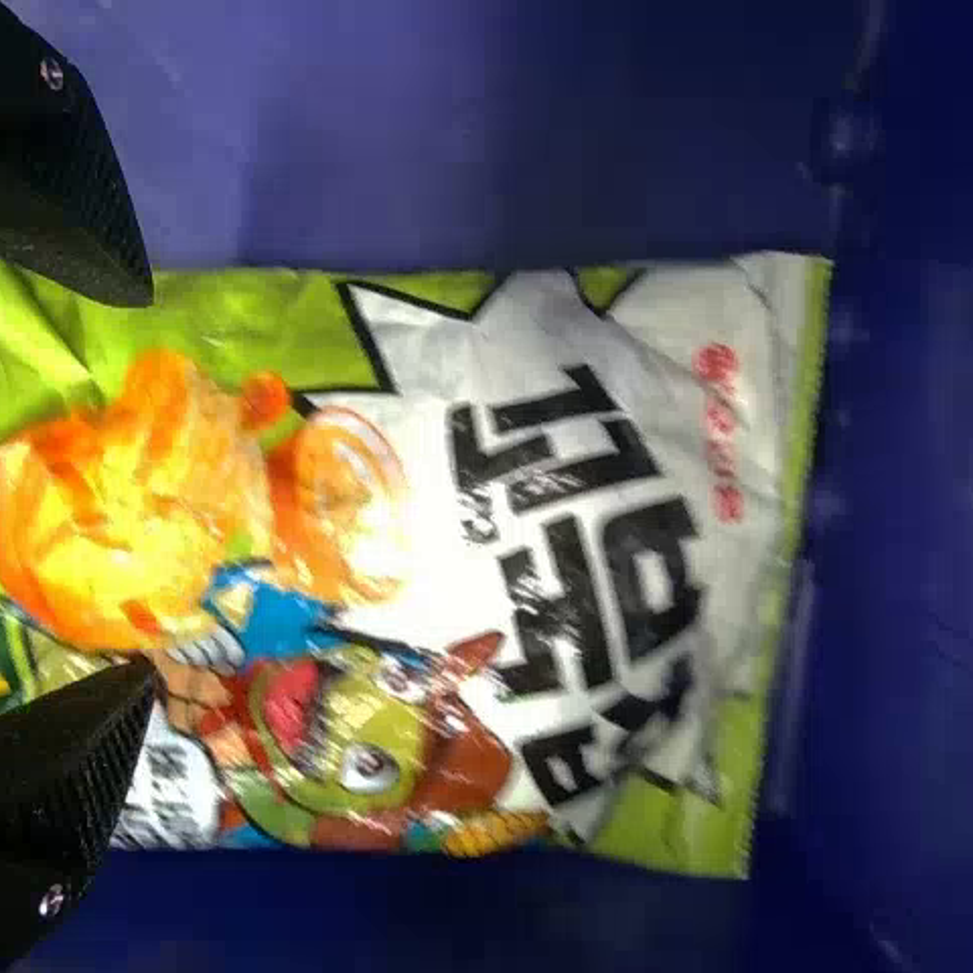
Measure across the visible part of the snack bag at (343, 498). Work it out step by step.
Physical size ~ 13.7 cm
Opposite edges: (327, 846), (354, 279)
Apparent size = sqrt((354 - 327)**2 + (846 - 279)**2) = 568 px
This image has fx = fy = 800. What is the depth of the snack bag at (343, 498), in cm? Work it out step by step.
Distance = focal length * physical size / apparent size = 800 * 13.7 / 568 = 19.3 cm
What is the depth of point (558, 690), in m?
0.19
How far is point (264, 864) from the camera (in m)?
0.21
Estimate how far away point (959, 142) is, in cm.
18.3
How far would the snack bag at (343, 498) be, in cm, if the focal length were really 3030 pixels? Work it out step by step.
Distance = focal length * physical size / apparent size = 3030 * 13.7 / 568 = 73.1 cm
